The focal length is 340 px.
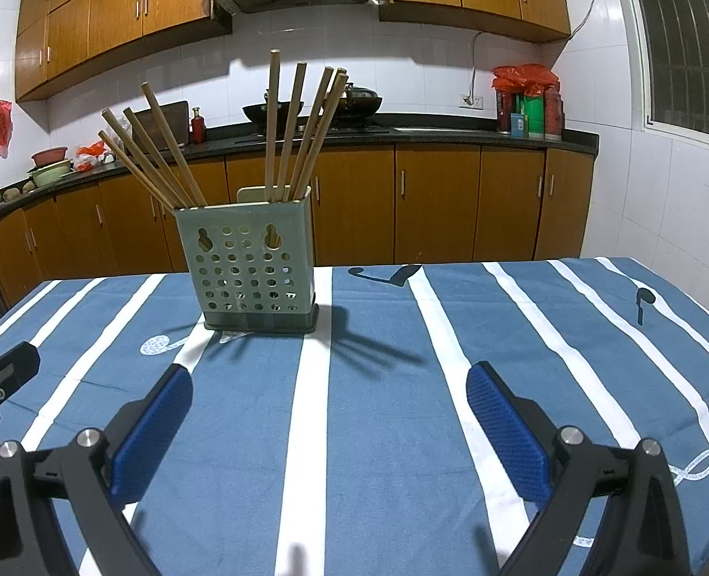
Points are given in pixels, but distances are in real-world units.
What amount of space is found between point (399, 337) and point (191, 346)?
0.223m

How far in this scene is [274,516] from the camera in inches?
6.75

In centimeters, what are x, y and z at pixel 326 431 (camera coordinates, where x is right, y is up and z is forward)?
(-2.0, -11.0, 23.8)

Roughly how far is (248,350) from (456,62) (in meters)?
2.099

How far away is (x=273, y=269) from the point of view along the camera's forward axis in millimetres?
317

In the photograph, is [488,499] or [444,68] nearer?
[488,499]

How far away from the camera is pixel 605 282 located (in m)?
0.436

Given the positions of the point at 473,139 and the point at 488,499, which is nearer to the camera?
the point at 488,499

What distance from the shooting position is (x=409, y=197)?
1.482m

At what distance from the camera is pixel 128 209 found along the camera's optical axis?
54.32 inches

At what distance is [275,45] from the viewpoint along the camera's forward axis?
1.543 meters

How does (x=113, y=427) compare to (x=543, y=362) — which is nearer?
(x=113, y=427)

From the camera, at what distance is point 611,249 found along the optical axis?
1400 mm

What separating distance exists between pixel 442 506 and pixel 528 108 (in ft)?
6.910

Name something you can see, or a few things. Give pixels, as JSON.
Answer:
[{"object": "sticks", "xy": [290, 128]}]

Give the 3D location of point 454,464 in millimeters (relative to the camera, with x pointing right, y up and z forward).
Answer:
(73, -126, 206)

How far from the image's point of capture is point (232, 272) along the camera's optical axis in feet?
1.046

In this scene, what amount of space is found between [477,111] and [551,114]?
0.487 metres
